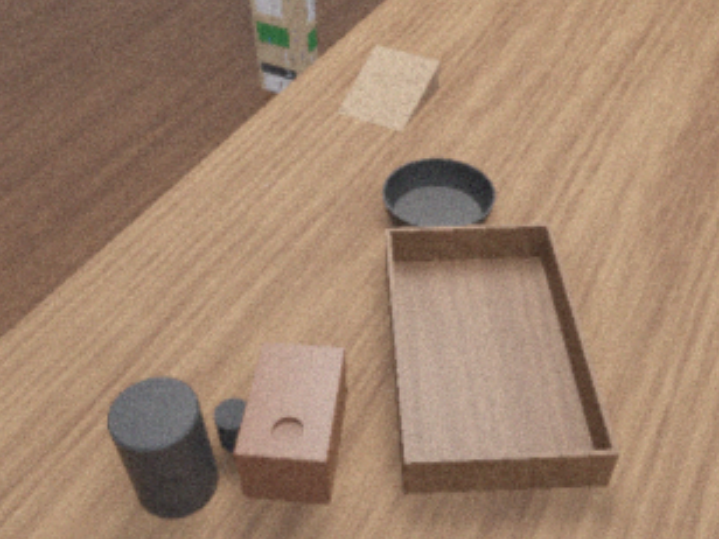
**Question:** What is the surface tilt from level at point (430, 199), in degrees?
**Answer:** 1°

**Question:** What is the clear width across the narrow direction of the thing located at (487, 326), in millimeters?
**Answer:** 86 mm

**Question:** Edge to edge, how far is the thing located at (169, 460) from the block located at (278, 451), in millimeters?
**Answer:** 13 mm

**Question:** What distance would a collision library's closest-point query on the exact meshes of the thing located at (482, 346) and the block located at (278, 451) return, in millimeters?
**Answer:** 24 mm

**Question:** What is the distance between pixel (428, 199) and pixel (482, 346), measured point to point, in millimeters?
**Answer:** 122 mm

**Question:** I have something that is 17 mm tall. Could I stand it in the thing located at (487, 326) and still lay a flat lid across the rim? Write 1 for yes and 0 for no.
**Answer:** 1

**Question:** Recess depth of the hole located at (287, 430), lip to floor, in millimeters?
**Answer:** 4 mm

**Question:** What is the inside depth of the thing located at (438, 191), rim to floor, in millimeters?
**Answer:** 17 mm

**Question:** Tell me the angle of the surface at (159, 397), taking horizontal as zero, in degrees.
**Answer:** 0°

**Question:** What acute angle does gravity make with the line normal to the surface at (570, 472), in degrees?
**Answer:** 90°

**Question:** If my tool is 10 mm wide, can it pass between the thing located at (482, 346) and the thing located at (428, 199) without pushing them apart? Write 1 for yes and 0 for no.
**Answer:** 0

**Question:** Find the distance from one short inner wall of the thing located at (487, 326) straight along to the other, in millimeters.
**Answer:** 145 mm

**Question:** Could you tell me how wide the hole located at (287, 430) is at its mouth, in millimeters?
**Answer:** 14 mm

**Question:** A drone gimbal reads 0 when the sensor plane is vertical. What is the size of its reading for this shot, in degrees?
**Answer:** 44°

